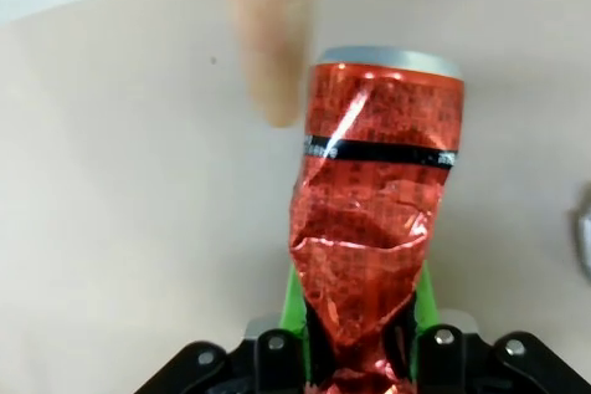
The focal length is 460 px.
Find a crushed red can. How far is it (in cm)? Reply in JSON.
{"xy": [384, 113], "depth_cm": 12.8}
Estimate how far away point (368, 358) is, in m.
0.134
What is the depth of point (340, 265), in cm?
13.4
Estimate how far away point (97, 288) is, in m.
0.223
